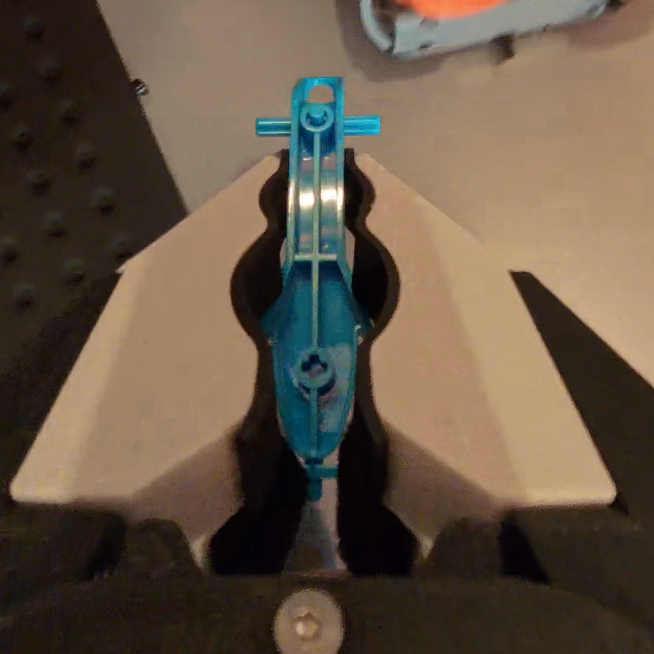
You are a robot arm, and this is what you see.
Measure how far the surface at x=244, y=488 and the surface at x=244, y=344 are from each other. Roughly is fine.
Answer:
2 centimetres
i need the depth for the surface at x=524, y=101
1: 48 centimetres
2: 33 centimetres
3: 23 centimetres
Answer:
3
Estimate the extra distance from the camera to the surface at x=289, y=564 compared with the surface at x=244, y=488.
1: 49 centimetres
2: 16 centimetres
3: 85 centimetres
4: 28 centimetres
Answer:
2
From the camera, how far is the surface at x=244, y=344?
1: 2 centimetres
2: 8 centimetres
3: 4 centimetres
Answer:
2
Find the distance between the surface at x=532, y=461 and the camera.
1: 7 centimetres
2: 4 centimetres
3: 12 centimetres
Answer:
1
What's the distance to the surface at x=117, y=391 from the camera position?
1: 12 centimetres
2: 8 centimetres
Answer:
2
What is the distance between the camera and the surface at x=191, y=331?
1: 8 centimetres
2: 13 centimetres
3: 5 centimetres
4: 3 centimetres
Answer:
1
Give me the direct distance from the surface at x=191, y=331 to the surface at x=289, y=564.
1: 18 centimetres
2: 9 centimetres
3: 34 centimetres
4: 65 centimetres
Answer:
1
